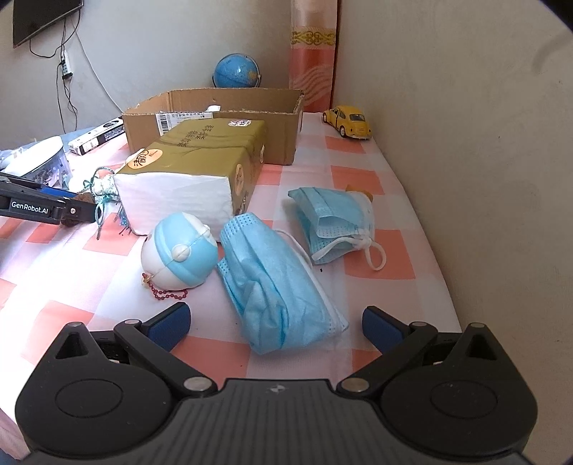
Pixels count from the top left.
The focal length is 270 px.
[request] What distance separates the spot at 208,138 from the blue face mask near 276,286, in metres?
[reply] 0.15
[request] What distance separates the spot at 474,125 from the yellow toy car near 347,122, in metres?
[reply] 0.25
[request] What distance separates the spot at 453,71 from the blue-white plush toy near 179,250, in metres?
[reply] 0.26
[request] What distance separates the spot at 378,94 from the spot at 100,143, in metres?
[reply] 0.50
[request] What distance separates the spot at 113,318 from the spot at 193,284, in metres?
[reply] 0.06
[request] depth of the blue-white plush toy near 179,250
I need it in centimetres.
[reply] 14
